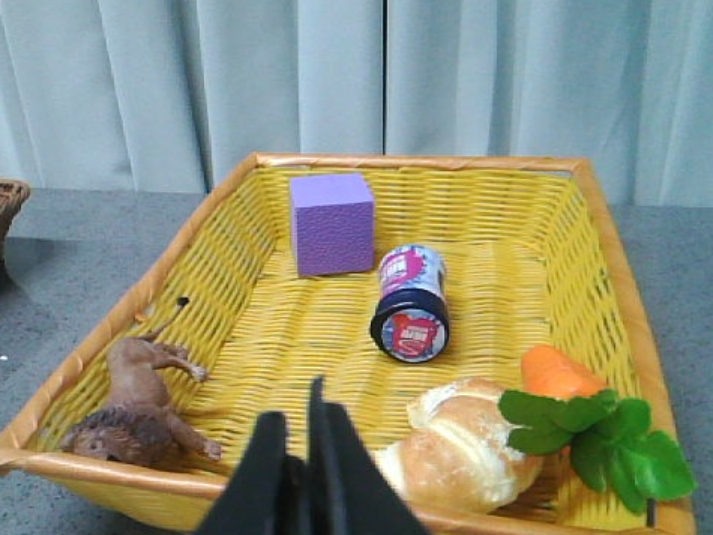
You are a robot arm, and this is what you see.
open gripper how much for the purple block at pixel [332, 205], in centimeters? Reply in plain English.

A gripper closing on the purple block at pixel [332, 205] needs an opening of about 6.2 centimeters.

